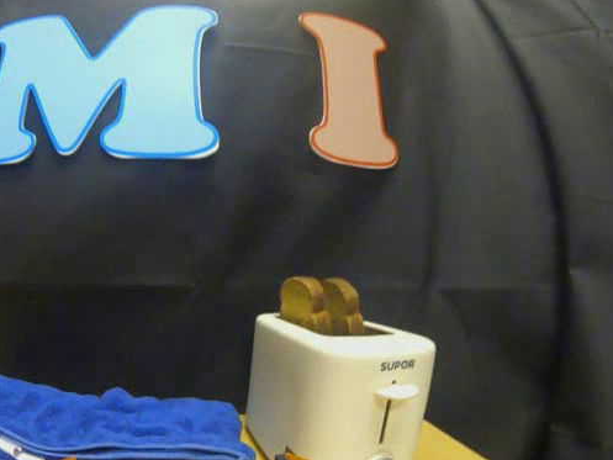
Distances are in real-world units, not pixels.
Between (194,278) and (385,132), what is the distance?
40.7 centimetres

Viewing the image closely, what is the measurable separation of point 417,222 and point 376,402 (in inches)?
15.69

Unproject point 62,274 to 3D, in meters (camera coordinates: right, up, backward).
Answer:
(-0.299, -0.056, -0.417)

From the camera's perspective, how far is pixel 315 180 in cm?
57.1

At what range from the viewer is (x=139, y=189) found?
0.467 metres

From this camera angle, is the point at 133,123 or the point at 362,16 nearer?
the point at 133,123

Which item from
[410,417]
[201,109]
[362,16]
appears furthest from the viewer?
[362,16]

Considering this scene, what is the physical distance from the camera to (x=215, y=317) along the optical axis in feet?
1.613

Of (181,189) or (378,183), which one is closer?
(181,189)

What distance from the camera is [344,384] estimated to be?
0.291 metres

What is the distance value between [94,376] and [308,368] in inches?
12.08

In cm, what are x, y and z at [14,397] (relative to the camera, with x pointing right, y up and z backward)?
(-31.9, -21.1, -31.4)

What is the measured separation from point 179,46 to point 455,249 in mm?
549

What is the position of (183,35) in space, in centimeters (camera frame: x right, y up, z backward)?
(-15.7, 34.9, -52.6)

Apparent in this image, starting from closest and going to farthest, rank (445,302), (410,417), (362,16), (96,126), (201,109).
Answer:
(410,417)
(96,126)
(201,109)
(445,302)
(362,16)

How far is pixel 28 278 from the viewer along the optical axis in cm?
40.0

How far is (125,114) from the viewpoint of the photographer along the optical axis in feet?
1.537

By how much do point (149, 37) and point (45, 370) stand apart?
0.573 m

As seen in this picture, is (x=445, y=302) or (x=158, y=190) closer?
(x=158, y=190)

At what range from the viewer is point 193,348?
47.6 cm

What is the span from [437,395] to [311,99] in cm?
55.3

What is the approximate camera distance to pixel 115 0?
0.506 metres

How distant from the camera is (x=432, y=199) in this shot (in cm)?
65.3
